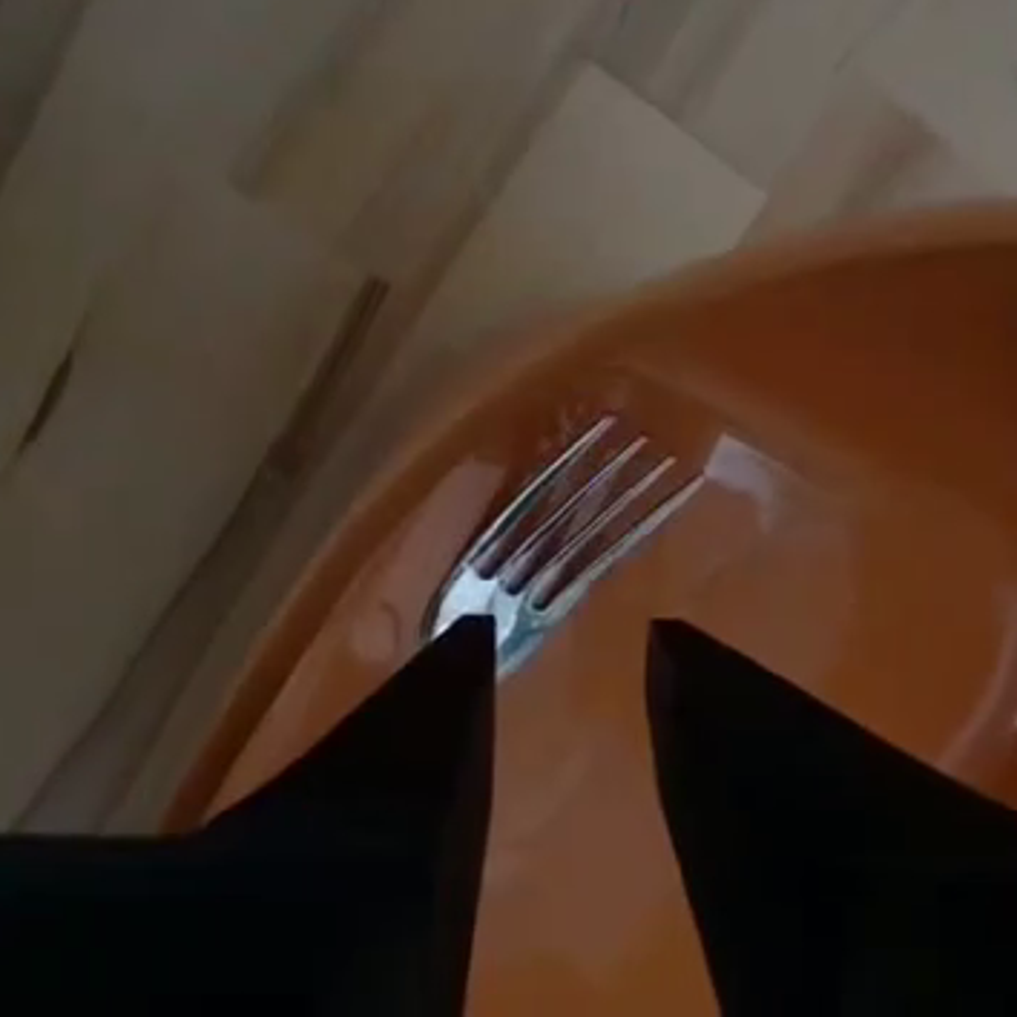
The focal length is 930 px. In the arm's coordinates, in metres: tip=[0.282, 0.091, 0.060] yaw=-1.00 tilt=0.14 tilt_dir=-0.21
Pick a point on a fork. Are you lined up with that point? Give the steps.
Fork: pixel (527, 590)
Where the gripper would land: (520, 521)
Gap right in the picture ≈ 0.001 m
Gap up in the picture ≈ -0.015 m
Picture right, in the arm's axes = (cos(yaw), sin(yaw)) = (cos(-1.00), sin(-1.00)) = (0.540, -0.841)
Picture up, in the arm's axes = (-sin(yaw), cos(yaw)) = (0.841, 0.540)
Move = gap right · picture right + gap up · picture up = 0.001 · (0.540, -0.841) + (-0.015) · (0.841, 0.540) = (-0.012, -0.009) m
Target = tip + move = (0.282, 0.091) + (-0.012, -0.009) = (0.270, 0.082) m
Distance to move = √((-0.012)² + (-0.009)²) = 0.015 m
Lined up (within 0.02 m)? 0.015 < 0.02, so yes
